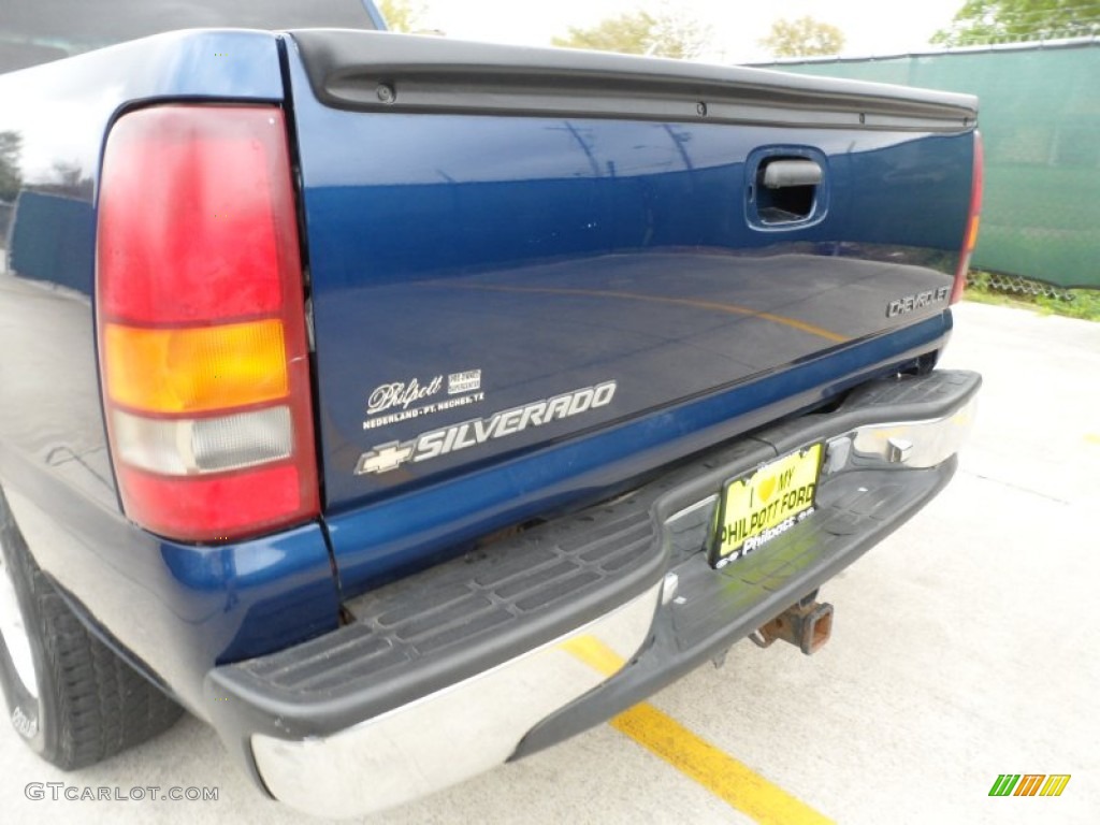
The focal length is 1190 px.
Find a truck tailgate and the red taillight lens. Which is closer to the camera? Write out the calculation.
Truck tailgate: pixel (595, 268), depth ≈ 176.7 cm
Red taillight lens: pixel (204, 323), depth ≈ 143.7 cm
Compare the depths: 143.7 < 176.7
Closer: red taillight lens
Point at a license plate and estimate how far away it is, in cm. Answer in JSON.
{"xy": [765, 504], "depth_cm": 209.2}
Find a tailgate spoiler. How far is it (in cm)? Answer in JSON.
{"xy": [599, 85], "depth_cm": 174.9}
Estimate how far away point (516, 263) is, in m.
1.66
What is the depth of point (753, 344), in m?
2.13
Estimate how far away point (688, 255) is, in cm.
190.5
